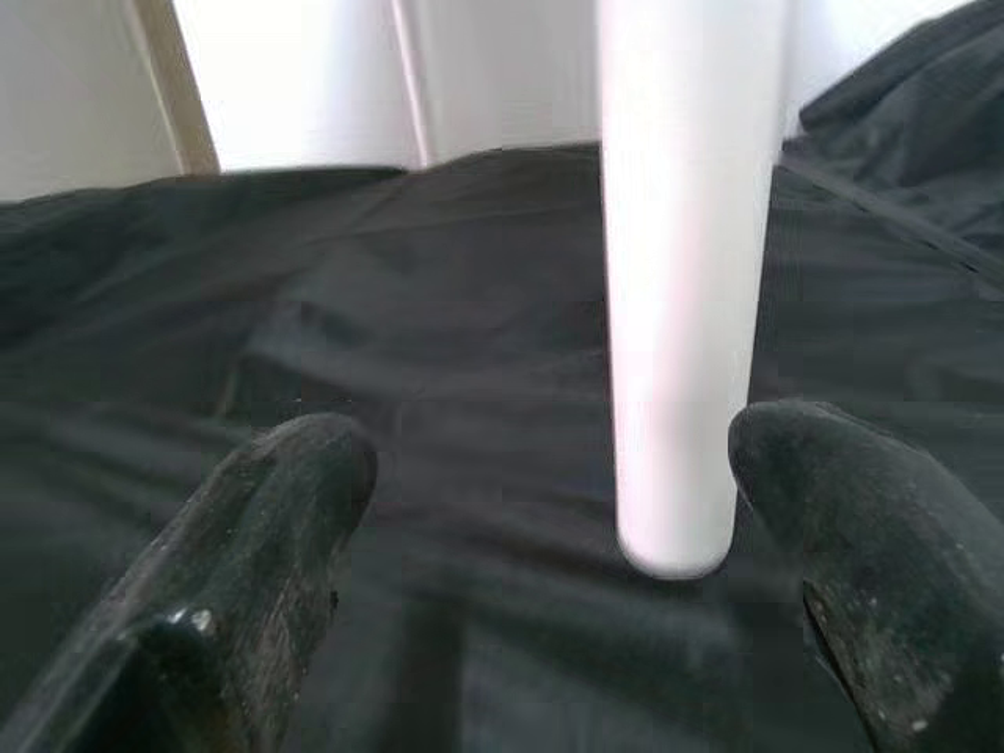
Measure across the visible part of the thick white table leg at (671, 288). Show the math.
Actual size ≈ 2.9 cm
Edges: (609, 288), (758, 288)
Apparent size = 758 − 609 = 149 px
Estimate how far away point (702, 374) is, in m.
0.12
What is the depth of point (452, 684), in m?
0.14
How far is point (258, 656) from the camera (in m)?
0.06
